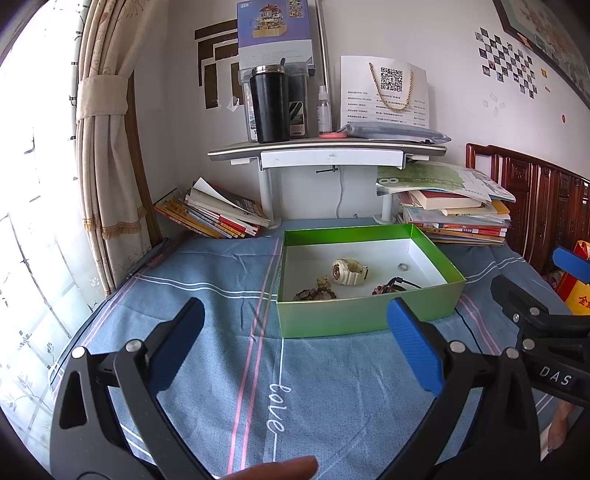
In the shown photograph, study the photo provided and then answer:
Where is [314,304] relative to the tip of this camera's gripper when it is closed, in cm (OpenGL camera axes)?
(2.4, -4.9, -13.4)

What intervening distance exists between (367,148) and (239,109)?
0.425 metres

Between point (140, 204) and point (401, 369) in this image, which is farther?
point (140, 204)

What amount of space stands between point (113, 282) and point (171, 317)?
221 millimetres

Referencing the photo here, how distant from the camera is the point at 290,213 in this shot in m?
0.714

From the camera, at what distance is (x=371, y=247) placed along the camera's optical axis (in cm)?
45.4

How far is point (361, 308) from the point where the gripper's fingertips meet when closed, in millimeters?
173

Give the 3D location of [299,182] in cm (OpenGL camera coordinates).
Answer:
(1.5, 15.5, -66.8)

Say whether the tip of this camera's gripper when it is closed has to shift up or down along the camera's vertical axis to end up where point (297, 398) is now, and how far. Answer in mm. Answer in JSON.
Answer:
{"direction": "down", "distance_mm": 154}

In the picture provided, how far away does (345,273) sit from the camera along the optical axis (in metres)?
0.373

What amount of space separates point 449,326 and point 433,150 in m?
0.307

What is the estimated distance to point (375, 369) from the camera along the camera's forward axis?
236 millimetres

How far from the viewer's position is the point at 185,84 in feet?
1.752

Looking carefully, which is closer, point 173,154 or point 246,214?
point 246,214

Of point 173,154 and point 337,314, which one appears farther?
point 173,154

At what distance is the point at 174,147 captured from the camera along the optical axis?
2.051ft

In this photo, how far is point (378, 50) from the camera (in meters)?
0.469

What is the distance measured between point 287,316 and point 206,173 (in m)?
0.557

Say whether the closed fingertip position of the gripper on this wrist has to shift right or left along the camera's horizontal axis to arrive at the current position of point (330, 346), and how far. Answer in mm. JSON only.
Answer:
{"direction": "right", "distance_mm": 49}

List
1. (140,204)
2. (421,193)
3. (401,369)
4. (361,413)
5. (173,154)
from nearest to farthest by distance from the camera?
(361,413), (401,369), (421,193), (140,204), (173,154)

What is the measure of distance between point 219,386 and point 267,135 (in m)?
0.415

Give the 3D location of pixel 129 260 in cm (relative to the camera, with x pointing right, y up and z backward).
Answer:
(-40.1, -6.3, -44.4)

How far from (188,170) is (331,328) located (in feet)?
2.086

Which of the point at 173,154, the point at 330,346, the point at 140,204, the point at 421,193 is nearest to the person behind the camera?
the point at 330,346

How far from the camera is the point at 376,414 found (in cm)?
18.0

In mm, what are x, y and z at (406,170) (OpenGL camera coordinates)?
(262, 150, -471)

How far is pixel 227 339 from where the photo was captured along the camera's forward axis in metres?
0.296
